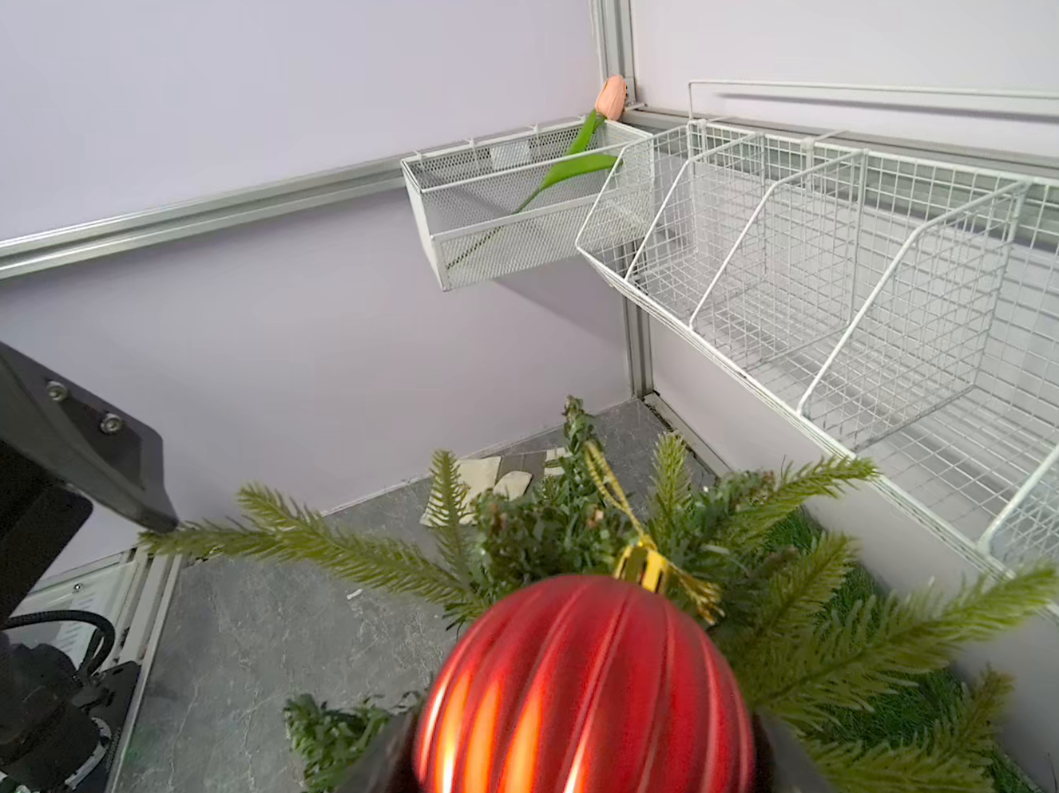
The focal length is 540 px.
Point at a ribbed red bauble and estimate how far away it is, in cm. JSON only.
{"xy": [583, 763], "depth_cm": 6.6}
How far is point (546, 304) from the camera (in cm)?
79.6
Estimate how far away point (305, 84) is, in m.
0.585
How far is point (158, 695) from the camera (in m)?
0.582
